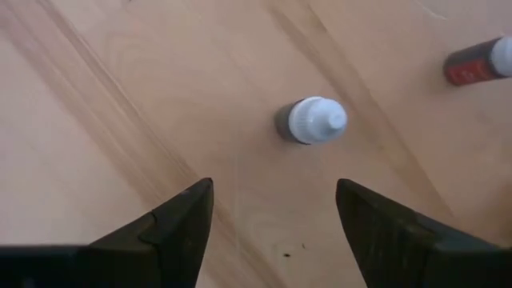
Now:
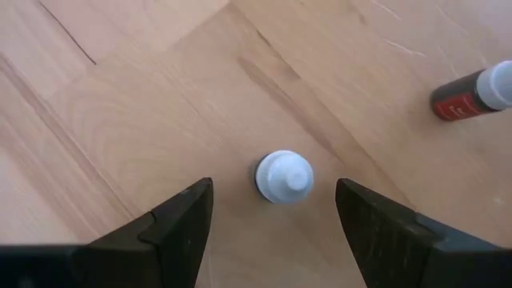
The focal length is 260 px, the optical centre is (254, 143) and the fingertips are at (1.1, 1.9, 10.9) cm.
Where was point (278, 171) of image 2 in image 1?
[320, 112]
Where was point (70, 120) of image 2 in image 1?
[106, 56]
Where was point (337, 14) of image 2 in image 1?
out of view
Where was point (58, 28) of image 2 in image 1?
out of view
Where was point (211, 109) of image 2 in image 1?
[240, 56]
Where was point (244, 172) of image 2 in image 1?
[270, 116]
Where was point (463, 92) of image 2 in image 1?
[477, 58]
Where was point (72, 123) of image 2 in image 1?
[107, 59]
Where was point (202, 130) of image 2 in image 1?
[230, 75]
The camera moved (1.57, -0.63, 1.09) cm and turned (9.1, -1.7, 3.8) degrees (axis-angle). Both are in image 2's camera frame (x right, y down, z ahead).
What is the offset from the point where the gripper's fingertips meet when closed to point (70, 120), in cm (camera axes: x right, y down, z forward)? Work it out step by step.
Match in image 1: (106, 56)
Lens distortion: small
With the camera's turn undone = (106, 56) rotated by (-9.1, 1.7, -3.8) degrees = (117, 110)
Parallax in x = 117 - 70 = 47 px
Pixels from centre = 117 - 254 = -137 px
Depth = (focal length · move right - pixels from centre · move ahead) / parallax = (260 · 1.57 - (-137) · 1.09) / 47 = (408.2 - (-149.33)) / 47 = 557.53 / 47 = 11.9 cm
Right of the camera = (x - centre x) · depth / focal length = (70 - 254) · 11.9 / 260 = -8.4 cm
Down from the camera = (y - centre y) · depth / focal length = (120 - 143) · 11.9 / 260 = -1.1 cm
From the fingertips = (right, down, depth) - fingertips = (-8.4, -1.1, 11.9) - (1.1, 1.9, 10.9) = (-9.5, -3.0, 1.0) cm
Between the fingers? no
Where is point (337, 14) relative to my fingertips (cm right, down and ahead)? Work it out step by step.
Match in image 1: out of view, so can't triangulate
Estimated depth ≈ 13.9 cm
Right of the camera = (x - centre x) · depth / focal length = (337 - 254) · 13.9 / 260 = 4.4 cm
Down from the camera = (y - centre y) · depth / focal length = (14 - 143) · 13.9 / 260 = -6.9 cm
From the fingertips = (right, down, depth) - fingertips = (4.4, -6.9, 13.9) - (1.1, 1.9, 10.9) = (3.3, -8.8, 3.0) cm
Between the fingers? no
